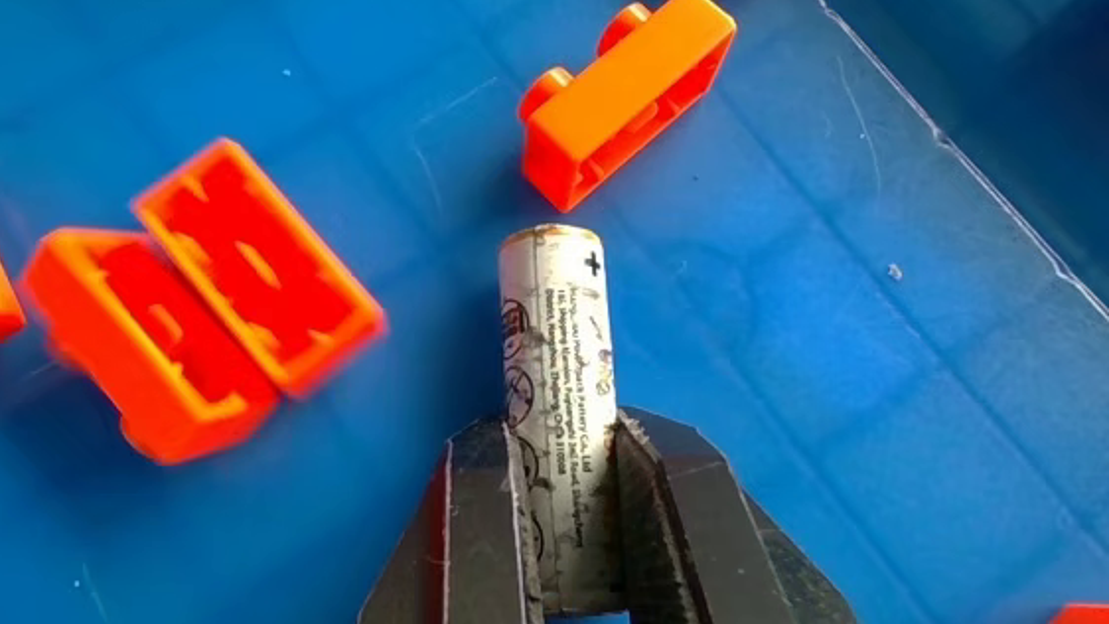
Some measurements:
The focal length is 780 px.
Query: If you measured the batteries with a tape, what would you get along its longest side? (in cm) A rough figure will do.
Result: Approx. 5 cm.
